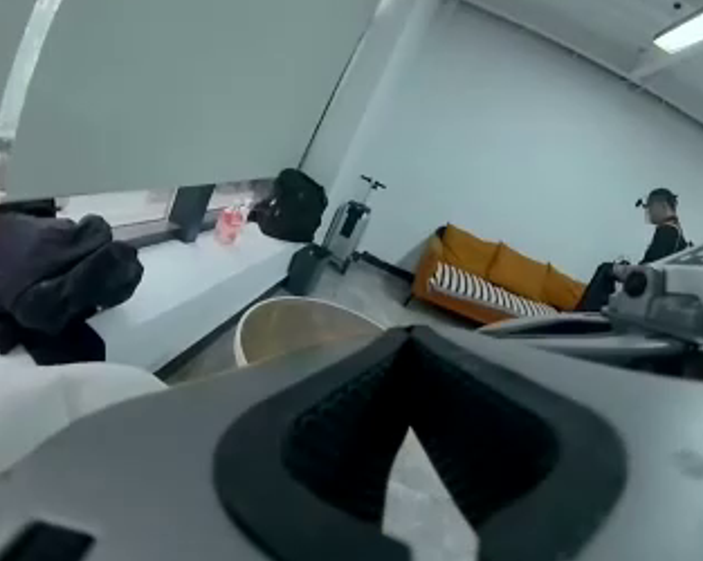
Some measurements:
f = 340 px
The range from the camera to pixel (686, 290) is 0.15 m.
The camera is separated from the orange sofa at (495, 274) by 2.82 m.
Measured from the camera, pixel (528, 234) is 2.86 m away.
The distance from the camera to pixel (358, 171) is 2.57 m.
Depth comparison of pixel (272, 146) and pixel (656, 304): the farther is pixel (272, 146).
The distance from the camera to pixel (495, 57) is 2.37 m.
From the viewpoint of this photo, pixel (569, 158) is 2.55 m away.
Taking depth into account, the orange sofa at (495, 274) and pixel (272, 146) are 2.14 m apart.
